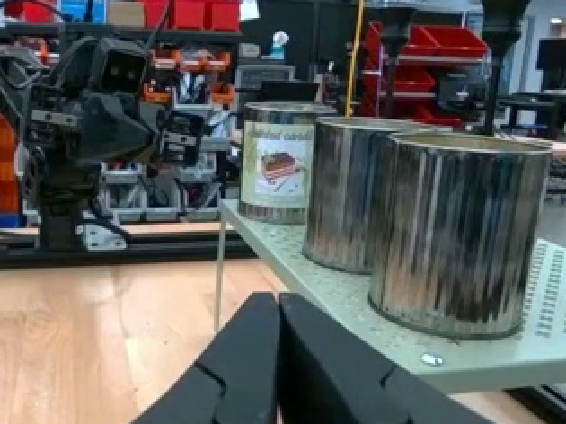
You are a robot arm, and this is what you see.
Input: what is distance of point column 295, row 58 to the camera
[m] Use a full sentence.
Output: The camera sees point column 295, row 58 at a depth of 4.967 metres.
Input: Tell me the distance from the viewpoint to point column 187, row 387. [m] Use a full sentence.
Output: The estimated depth of point column 187, row 387 from the camera is 0.066 metres.
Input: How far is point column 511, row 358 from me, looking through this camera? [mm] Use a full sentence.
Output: Seen from the camera, point column 511, row 358 lies at a depth of 261 millimetres.
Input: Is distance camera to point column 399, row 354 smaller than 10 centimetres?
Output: nope
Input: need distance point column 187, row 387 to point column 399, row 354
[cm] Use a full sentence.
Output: Point column 187, row 387 and point column 399, row 354 are 20.1 centimetres apart.
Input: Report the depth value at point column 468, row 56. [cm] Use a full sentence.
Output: The distance between the lens and point column 468, row 56 is 511.3 centimetres.
